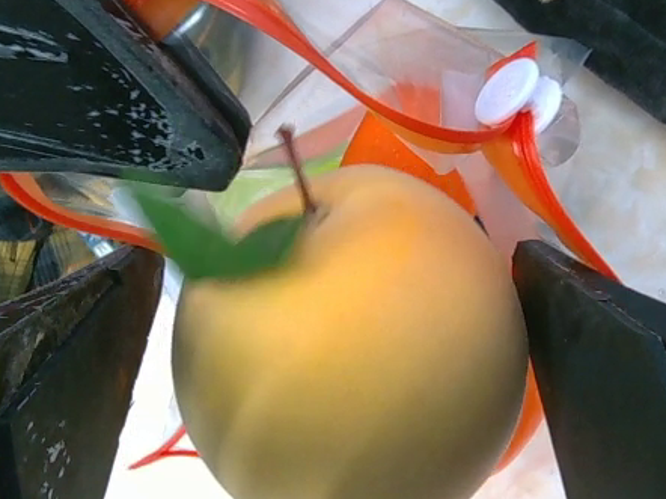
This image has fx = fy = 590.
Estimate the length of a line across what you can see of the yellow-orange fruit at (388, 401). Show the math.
True size ≈ 5.9 cm
Edges: (280, 272), (469, 498)
Size in the image = √((469 - 280)² + (498 - 272)²) = 295 px
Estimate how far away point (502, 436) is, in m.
0.12
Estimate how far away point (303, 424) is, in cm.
10.5
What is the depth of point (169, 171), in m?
0.11
